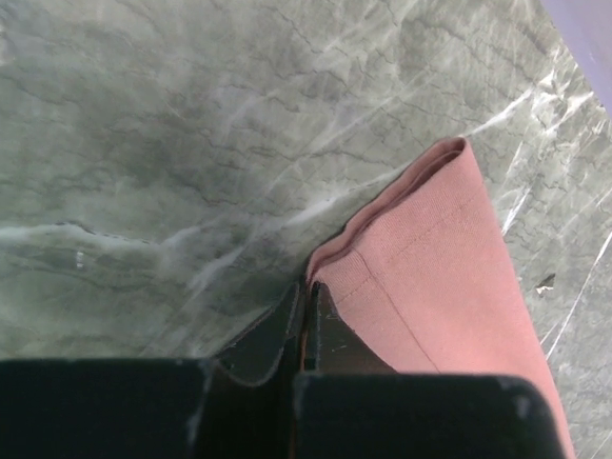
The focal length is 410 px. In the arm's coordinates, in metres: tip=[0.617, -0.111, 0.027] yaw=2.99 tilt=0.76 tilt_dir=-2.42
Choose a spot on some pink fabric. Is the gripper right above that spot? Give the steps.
Pink fabric: at (417, 273)
Going straight down, the gripper lands at: (303, 284)
Gap right in the image ≈ 0.053 m
Gap up in the image ≈ -0.005 m (measured in the arm's xy plane; from this camera angle, the point appears above the landing spot)
Image right, in the arm's axes = (cos(yaw), sin(yaw)) = (cos(2.99), sin(2.99)) = (-0.989, 0.151)
Image up, in the arm's axes = (-sin(yaw), cos(yaw)) = (-0.151, -0.989)
Move = gap right × image right + gap up × image up = 0.053 × (-0.989, 0.151) + (-0.005) × (-0.151, -0.989) = (-0.052, 0.013) m
Target = tip + move = (0.617, -0.111) + (-0.052, 0.013) = (0.565, -0.098) m
Length of the move = √((-0.052)² + 0.013²) = 0.054 m
Lined up (within 0.02 m)? 0.054 ≥ 0.02, so no
